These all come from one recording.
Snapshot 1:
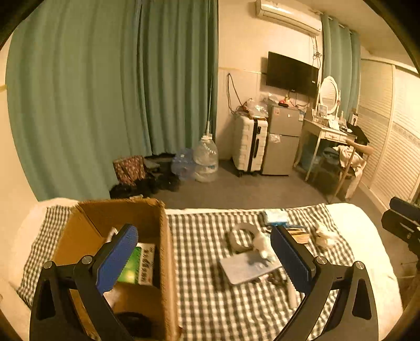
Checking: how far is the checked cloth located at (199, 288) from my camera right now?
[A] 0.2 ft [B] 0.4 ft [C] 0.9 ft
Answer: C
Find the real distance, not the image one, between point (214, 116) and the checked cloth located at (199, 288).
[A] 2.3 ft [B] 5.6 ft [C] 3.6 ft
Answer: B
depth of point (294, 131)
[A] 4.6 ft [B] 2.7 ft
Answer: A
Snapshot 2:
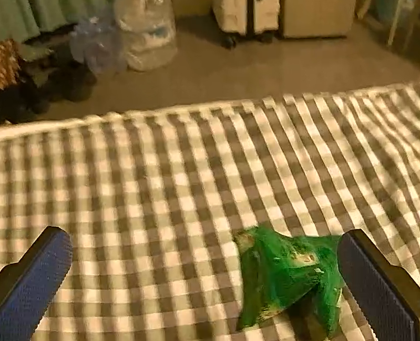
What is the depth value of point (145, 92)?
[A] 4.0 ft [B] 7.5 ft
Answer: A
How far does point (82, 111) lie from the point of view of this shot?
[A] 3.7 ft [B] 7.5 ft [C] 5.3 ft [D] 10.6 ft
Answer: A
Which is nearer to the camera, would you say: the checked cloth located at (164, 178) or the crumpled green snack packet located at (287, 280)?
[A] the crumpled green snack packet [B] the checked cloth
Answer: A
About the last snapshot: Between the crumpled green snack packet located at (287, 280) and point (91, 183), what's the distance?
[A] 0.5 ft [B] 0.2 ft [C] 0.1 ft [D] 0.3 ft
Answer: A
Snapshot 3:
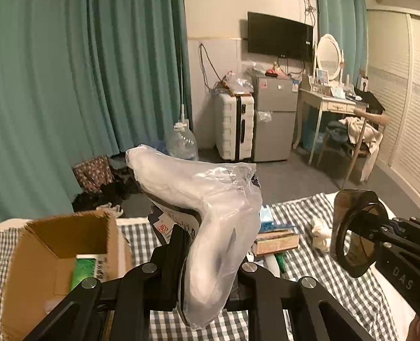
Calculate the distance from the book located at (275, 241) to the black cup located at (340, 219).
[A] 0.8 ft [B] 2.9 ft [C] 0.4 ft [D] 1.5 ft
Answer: A
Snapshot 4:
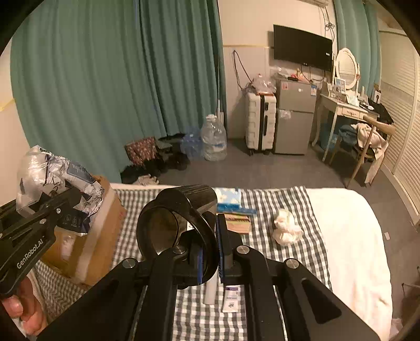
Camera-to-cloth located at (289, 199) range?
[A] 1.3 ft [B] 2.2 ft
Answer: A
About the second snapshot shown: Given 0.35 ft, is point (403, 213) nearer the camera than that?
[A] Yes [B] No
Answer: B
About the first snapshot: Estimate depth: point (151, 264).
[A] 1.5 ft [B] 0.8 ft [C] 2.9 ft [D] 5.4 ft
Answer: B
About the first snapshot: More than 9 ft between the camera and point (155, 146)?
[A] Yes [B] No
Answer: B
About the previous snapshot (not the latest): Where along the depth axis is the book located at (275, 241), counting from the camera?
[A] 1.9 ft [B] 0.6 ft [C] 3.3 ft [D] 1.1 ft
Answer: D
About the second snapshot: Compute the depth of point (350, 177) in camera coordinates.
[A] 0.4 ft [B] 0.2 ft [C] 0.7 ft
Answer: C
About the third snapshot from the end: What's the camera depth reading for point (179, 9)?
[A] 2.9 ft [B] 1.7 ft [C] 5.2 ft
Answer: C
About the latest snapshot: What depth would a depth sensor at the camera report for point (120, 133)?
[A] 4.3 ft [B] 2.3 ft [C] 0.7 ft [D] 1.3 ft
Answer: A
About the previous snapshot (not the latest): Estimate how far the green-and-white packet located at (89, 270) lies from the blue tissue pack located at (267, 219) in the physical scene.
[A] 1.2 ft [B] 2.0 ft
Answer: A
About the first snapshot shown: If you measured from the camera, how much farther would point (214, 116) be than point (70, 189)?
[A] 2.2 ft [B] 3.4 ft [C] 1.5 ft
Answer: B
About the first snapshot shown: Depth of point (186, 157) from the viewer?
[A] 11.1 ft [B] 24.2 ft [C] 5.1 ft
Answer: C
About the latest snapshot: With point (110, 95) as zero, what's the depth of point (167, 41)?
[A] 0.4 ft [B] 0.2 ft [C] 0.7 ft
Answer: C
